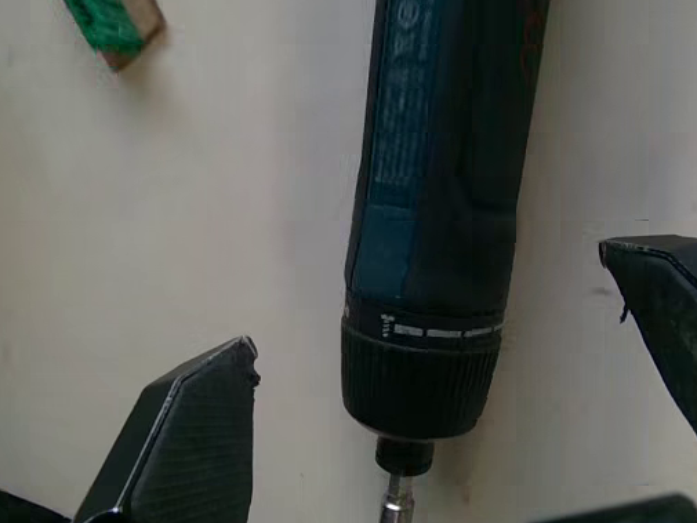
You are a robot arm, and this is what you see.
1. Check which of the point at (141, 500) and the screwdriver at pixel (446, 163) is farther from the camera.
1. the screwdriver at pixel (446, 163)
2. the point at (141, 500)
1
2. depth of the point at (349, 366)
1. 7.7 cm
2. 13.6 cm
2
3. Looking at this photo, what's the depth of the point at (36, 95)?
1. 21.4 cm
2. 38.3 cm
1
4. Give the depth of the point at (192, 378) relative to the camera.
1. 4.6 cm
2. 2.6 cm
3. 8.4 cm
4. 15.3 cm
3
